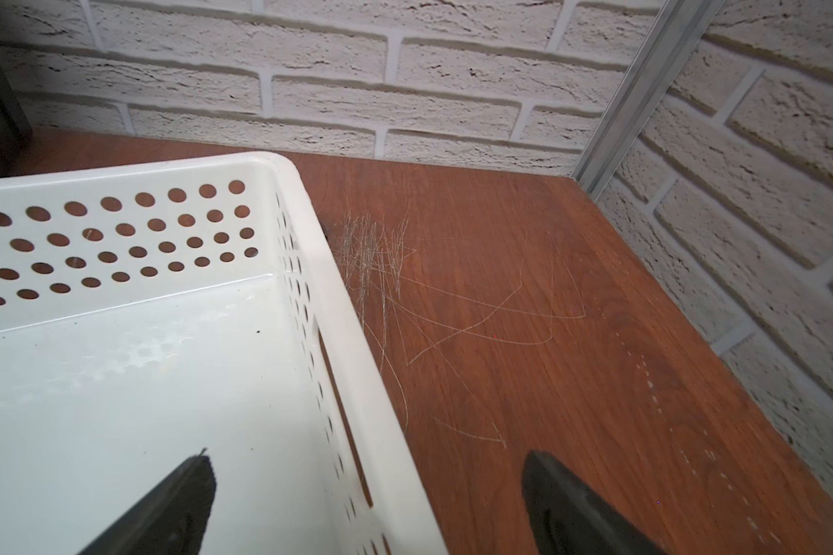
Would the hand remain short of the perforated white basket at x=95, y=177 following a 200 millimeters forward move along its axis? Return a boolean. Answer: false
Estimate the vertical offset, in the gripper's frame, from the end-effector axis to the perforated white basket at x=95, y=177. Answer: up by 58 millimeters
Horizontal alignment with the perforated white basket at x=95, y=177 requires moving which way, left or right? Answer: left
